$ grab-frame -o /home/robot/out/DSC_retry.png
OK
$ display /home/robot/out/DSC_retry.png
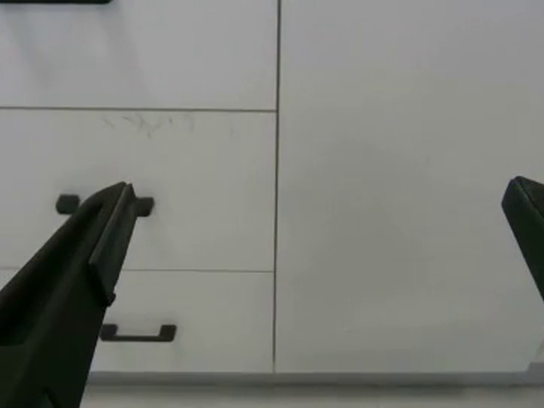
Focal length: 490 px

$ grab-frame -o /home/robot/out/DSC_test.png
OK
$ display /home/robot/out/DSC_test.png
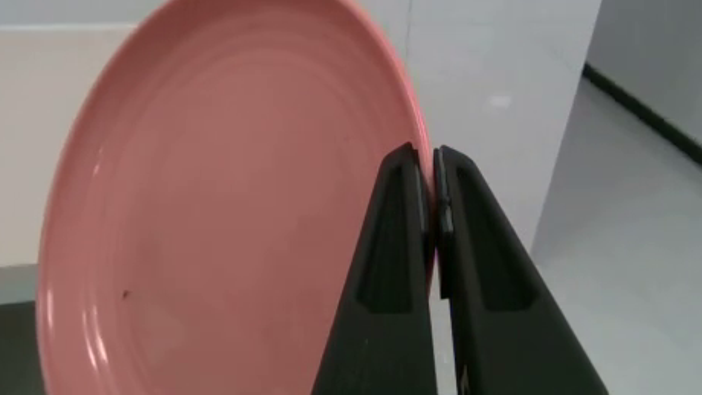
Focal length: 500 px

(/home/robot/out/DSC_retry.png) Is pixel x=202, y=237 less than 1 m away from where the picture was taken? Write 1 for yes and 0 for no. 1
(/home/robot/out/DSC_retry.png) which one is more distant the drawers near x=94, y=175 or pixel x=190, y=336 pixel x=190, y=336
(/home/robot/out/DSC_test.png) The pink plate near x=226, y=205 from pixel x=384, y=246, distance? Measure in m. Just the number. 0.093
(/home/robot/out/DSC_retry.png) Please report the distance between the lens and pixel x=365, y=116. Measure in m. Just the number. 0.491
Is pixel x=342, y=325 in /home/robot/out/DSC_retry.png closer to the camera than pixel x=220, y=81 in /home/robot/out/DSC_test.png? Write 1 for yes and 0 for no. 0
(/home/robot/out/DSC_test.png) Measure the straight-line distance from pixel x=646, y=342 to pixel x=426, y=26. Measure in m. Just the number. 0.919
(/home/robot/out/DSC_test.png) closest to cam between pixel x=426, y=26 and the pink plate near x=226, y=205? pink plate near x=226, y=205
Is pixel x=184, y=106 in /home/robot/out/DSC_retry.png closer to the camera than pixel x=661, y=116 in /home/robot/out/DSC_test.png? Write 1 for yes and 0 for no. 1
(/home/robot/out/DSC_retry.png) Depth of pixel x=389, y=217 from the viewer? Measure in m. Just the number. 0.563
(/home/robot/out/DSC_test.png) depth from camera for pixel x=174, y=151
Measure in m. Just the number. 0.184
